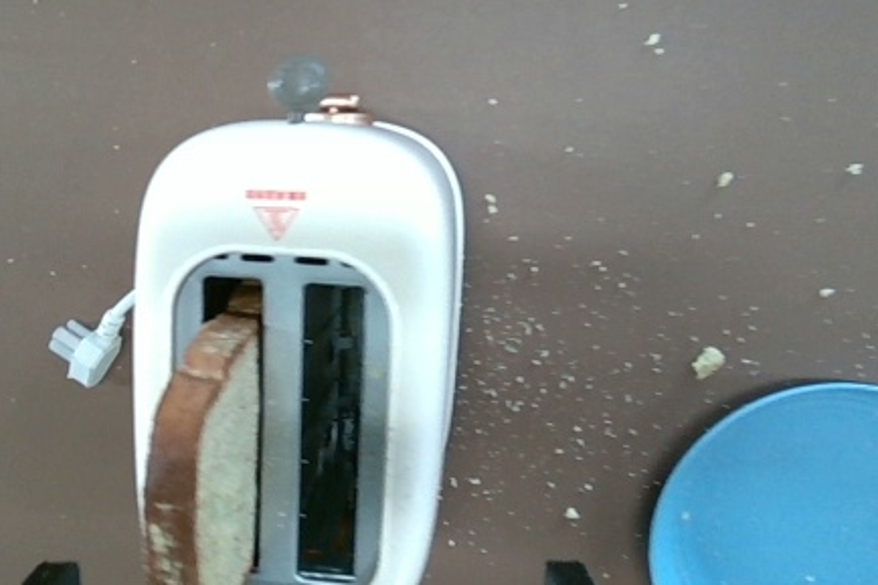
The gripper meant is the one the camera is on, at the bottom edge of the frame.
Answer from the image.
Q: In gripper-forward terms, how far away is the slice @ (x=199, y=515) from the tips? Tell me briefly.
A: 3.7 inches ahead.
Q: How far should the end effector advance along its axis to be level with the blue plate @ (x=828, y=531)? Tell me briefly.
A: It's 11.2 inches.
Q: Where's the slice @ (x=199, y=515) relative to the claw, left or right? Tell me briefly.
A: I'm going with left.
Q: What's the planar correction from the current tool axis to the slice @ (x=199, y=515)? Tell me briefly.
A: You'd move 1.8 inches to the left and 0.9 inches down.
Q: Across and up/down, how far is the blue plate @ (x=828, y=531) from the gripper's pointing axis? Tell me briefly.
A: Move 11.1 inches to the right and 4.3 inches down.
